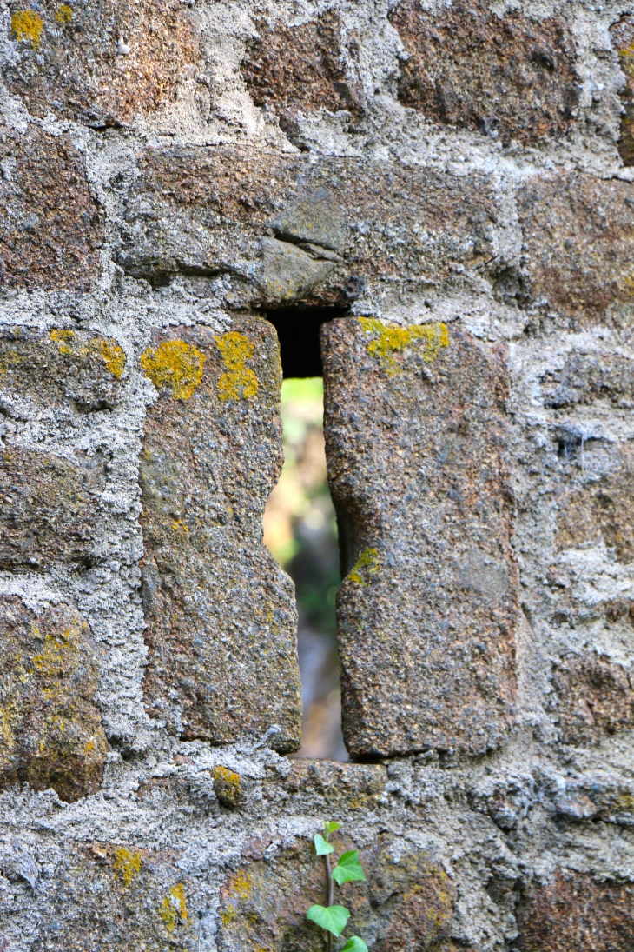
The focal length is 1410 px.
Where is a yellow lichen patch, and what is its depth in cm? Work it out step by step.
Position in the image: (402, 341)
Edge pixels: (368, 343), (448, 341)
Apparent size = √((448 - 368)² + (343 - 341)²) = 80 px
Actual size ≈ 6.9 cm
Depth = focal length × actual size / apparent size = 1410 × 6.9 / 80 = 121.6 cm
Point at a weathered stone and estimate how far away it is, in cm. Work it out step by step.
Position in the image: (421, 535)
Edge pixels: (406, 329), (432, 744)
Apparent size = √((432 - 406)² + (744 - 329)²) = 416 px
Actual size ≈ 35.2 cm
Depth = focal length × actual size / apparent size = 1410 × 35.2 / 416 = 119.3 cm
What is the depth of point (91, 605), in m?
1.127
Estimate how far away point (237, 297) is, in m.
1.181
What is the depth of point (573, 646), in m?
1.230
